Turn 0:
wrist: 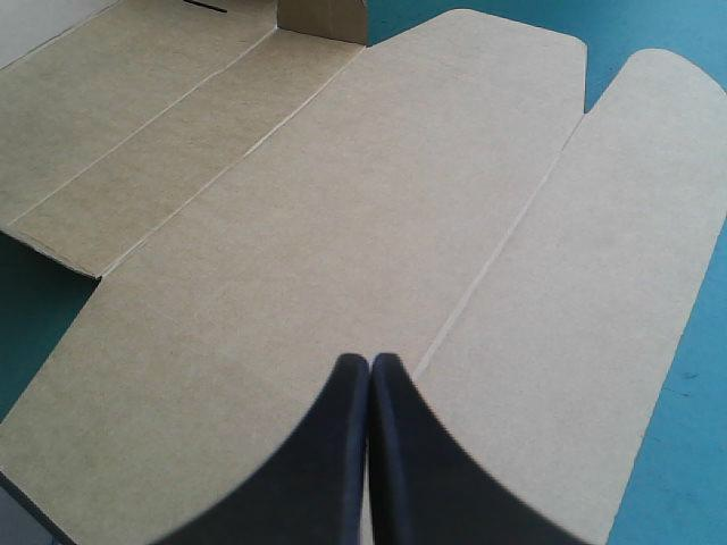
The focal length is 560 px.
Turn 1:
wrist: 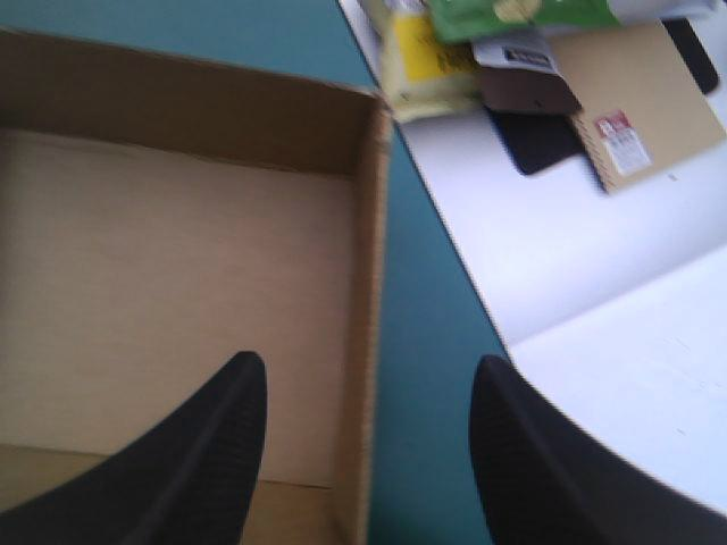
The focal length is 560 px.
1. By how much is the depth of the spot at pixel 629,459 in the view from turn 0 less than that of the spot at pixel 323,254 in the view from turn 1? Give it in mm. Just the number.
82
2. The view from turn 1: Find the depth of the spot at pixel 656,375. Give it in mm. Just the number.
423
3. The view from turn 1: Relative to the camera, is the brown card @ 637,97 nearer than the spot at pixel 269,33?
no
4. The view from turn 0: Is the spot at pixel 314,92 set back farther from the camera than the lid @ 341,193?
yes
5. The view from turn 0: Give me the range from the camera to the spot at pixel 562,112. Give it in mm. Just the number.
400
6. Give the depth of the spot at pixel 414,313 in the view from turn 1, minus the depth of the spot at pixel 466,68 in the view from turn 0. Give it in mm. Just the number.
-109
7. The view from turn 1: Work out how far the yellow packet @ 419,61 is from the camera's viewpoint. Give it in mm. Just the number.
430
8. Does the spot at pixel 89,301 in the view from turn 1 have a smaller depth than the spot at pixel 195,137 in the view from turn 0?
yes
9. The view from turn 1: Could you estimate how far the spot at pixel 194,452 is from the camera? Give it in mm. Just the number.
80
